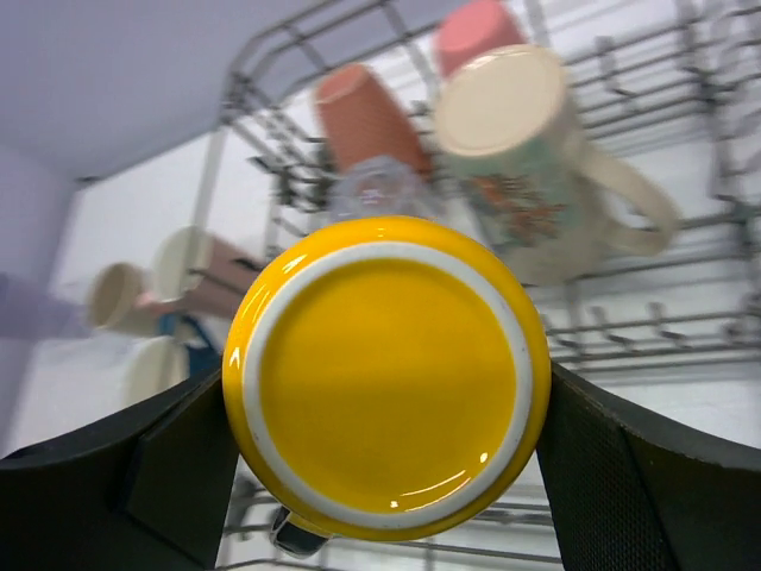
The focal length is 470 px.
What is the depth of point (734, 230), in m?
0.296
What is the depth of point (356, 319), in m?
0.105
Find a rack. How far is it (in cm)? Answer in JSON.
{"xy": [672, 83], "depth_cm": 38.0}
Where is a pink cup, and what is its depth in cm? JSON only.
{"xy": [482, 26], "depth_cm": 31.2}
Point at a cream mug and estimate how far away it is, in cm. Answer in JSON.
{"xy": [511, 137], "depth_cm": 23.0}
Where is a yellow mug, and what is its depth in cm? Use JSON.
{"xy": [387, 363], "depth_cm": 10.5}
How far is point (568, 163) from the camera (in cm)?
24.1
